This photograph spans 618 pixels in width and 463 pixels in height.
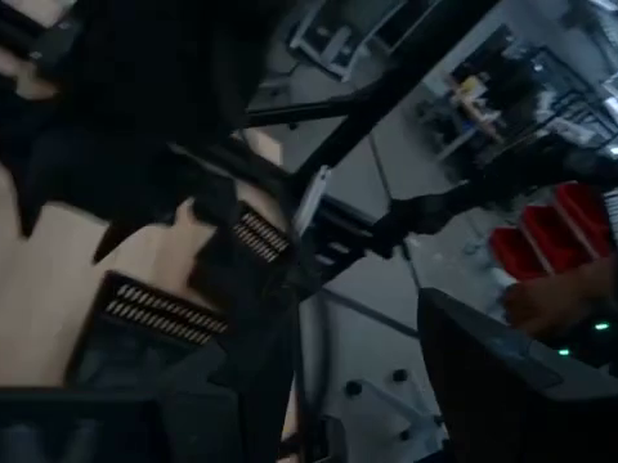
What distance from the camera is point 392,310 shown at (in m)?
2.484

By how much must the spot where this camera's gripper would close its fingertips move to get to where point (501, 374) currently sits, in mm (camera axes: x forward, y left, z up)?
(-44, -17, -3)

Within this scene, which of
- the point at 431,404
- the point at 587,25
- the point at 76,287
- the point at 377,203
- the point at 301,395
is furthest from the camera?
the point at 587,25

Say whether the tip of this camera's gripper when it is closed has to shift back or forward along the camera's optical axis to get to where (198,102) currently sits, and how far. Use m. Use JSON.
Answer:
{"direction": "forward", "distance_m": 0.074}

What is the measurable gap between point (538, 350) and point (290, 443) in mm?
455

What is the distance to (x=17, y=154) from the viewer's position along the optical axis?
241 millimetres

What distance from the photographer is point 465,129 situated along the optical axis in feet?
16.989

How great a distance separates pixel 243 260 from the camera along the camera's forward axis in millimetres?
596

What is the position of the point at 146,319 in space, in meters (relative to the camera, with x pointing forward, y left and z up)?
(0.428, 0.165, -0.090)

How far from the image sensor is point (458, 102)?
203.43 inches

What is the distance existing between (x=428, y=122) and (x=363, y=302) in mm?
3964

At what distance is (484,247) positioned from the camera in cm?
409.0

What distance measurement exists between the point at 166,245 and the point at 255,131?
1.304ft

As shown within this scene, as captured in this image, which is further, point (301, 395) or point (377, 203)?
point (377, 203)

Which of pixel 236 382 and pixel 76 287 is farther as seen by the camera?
pixel 76 287

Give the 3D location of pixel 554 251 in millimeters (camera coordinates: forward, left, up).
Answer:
(3261, -1972, -160)

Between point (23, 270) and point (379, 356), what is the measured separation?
1945mm

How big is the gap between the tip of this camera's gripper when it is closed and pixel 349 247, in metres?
0.747

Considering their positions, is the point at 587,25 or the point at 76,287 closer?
the point at 76,287

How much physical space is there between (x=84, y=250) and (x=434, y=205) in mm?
581

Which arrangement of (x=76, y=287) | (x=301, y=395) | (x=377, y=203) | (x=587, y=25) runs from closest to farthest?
1. (x=76, y=287)
2. (x=301, y=395)
3. (x=377, y=203)
4. (x=587, y=25)

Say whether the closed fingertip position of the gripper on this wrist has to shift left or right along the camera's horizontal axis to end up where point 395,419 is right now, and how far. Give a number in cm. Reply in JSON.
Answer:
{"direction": "right", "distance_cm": 38.9}

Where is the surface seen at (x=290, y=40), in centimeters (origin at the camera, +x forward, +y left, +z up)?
(274.2, 12.0, 125.4)

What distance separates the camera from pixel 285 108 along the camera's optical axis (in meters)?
0.643

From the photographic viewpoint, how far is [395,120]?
506.4cm

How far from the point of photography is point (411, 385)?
2.073 m

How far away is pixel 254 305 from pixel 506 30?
5.357 m
